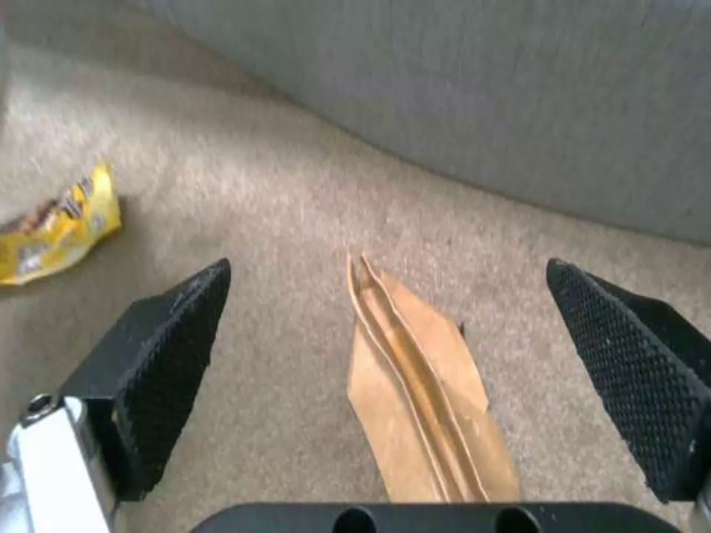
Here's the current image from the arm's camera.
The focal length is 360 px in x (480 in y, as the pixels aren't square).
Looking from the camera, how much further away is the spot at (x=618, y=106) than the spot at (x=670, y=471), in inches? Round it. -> 9 inches.
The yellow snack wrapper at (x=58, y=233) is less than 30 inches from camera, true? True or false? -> True.
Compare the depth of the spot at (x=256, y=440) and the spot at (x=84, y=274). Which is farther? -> The spot at (x=84, y=274).
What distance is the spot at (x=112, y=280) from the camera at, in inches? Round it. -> 14 inches.
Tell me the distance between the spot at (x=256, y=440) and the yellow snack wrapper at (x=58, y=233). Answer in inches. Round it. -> 11 inches.
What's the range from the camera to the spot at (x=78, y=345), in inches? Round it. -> 13 inches.
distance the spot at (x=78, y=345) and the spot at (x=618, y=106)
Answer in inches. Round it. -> 20 inches.
